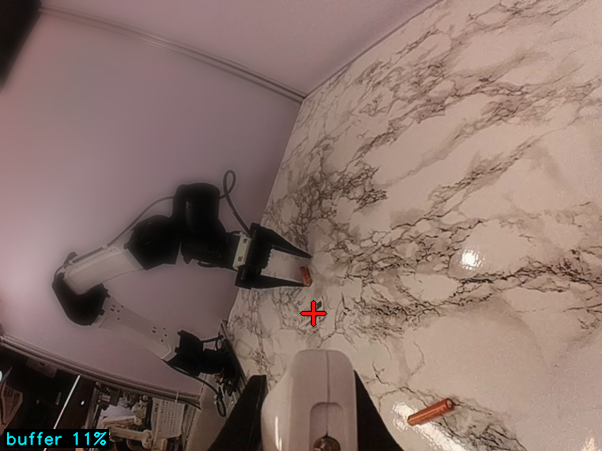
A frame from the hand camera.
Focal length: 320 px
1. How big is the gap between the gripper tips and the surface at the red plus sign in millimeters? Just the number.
366
